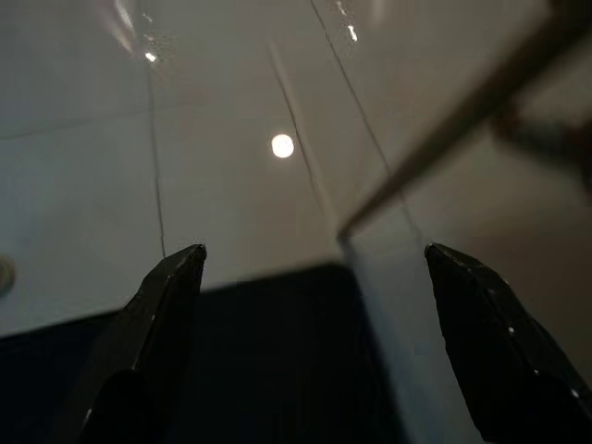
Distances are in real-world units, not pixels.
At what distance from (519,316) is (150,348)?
0.247 ft

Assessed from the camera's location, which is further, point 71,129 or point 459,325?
point 71,129

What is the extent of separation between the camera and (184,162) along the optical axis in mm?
837

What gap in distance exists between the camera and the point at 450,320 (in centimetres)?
9.4

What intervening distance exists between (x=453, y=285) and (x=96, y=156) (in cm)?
90.7

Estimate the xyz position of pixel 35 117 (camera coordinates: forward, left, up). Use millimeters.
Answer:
(874, 614, 239)

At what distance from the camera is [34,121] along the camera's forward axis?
34.22 inches

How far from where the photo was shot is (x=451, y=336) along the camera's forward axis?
0.093m

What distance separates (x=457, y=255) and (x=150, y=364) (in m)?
0.078

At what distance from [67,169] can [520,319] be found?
37.34 inches

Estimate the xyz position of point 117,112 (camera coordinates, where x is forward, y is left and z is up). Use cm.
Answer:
(88.1, 42.5, 25.2)

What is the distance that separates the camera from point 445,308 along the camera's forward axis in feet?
0.322

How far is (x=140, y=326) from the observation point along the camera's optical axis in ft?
0.236

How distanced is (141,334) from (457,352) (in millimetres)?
71

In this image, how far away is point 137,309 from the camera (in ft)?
0.241

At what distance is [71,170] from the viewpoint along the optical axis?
0.830 metres

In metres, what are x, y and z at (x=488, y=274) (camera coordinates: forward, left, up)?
(0.087, -0.044, -0.013)

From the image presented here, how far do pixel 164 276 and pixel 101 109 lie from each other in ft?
3.121

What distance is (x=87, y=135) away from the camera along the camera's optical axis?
858 mm
